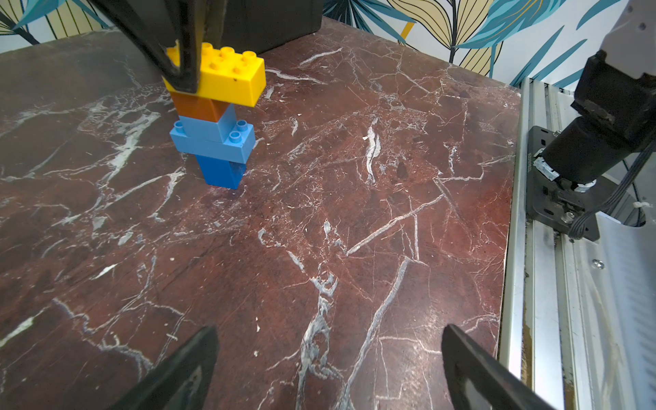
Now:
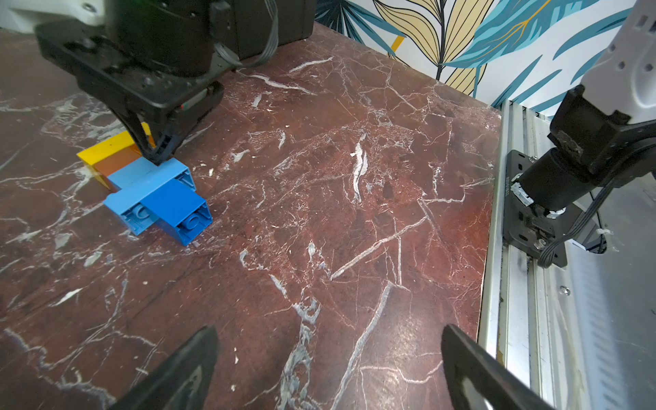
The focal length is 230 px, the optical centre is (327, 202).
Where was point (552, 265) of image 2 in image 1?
[583, 239]
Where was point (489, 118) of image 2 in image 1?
[508, 97]
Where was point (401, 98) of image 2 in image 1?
[413, 82]
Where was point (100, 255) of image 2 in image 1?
[132, 235]
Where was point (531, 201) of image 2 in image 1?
[556, 175]
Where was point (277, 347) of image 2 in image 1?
[296, 317]
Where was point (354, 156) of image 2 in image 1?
[366, 139]
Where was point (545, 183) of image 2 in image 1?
[571, 155]
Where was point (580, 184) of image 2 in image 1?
[612, 152]
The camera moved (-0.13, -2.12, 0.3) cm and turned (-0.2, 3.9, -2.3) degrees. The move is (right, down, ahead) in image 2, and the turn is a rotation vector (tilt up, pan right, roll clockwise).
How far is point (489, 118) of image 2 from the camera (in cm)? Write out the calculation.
Match in image 1: (508, 97)
Lens distortion: small
With the camera's turn undone = (508, 97) rotated by (0.2, -3.9, 2.3) degrees = (488, 108)
Parallax in y = 108 − 118 = -10 px
Pixels from centre = 108 − 202 = -94 px
Depth = (focal length × move down − pixels from centre × move ahead) ÷ parallax = (230 × (-2.12) − (-94) × 0.3) ÷ (-10) = (-487.6 − (-28.2)) ÷ (-10) = -459.4 ÷ (-10) = 45.9 cm
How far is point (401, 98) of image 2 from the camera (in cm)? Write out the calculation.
Match in image 1: (413, 82)
Lens distortion: small, but non-square pixels can throw off triangulation
Depth ≈ 44.3 cm
